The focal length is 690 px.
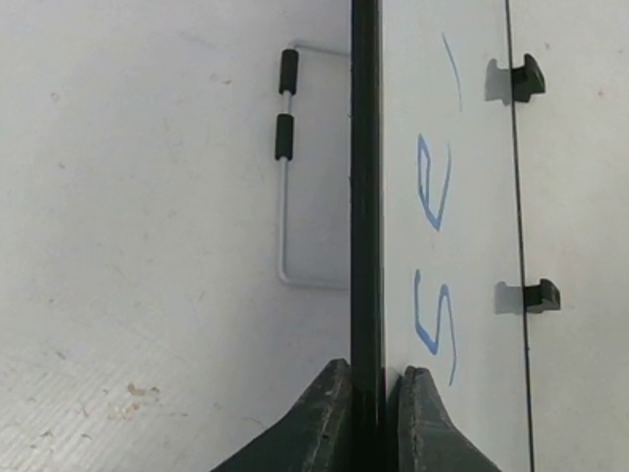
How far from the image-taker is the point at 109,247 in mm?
375

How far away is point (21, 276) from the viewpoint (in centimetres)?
35.9

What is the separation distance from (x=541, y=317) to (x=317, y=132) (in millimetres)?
183

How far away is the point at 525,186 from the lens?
0.457 meters

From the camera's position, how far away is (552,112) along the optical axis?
482mm

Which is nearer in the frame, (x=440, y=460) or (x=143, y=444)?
(x=440, y=460)

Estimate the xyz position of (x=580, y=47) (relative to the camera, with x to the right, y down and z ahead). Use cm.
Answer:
(19.8, -14.0, 50.7)

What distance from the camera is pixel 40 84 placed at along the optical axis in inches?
15.41

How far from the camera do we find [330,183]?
41.8 cm

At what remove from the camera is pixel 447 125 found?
0.212 m

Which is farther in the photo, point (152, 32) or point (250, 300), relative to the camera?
point (152, 32)

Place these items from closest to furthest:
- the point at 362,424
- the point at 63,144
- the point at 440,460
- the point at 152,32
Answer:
1. the point at 440,460
2. the point at 362,424
3. the point at 63,144
4. the point at 152,32

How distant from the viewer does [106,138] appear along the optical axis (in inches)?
15.43

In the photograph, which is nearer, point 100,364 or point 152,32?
point 100,364

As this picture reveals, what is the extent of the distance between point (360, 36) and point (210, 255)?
25.5 centimetres

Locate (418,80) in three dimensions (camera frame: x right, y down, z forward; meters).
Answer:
(0.027, -0.039, 0.176)

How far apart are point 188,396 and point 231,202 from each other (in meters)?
0.109

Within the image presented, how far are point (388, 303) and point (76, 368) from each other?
0.854 feet

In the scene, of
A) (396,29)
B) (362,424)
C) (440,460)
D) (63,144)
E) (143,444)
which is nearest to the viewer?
(440,460)

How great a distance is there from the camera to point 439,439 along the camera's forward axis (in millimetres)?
95

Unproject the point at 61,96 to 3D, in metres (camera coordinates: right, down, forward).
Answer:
(-0.131, -0.072, 0.392)

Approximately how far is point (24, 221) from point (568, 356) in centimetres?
32.4

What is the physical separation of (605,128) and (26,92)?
0.375m
